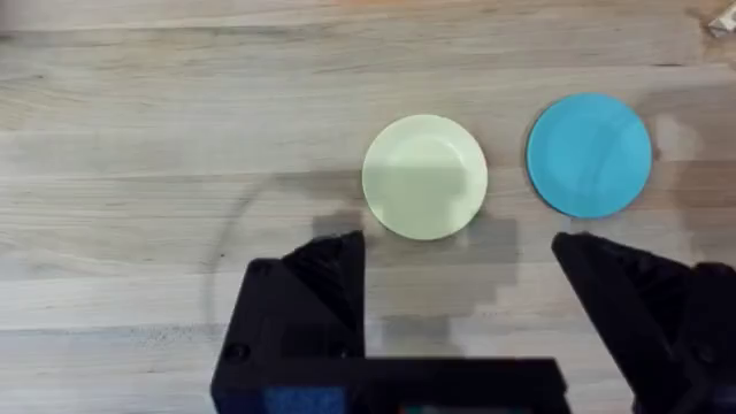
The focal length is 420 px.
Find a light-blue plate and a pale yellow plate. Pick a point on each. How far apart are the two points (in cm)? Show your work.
Light-blue plate: at (589, 147), depth: about 38.9 cm
Pale yellow plate: at (426, 170), depth: about 38.9 cm
Offset across the image: about 15.3 cm
Depth offset = 38.9 - 38.9 = 0.0 cm
Distance = sqrt(offset across the image^2 + depth offset^2) = sqrt(15.3^2 + 0.0^2) = 15.3 cm
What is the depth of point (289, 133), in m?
0.390
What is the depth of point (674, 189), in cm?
39.6
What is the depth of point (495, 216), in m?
0.393
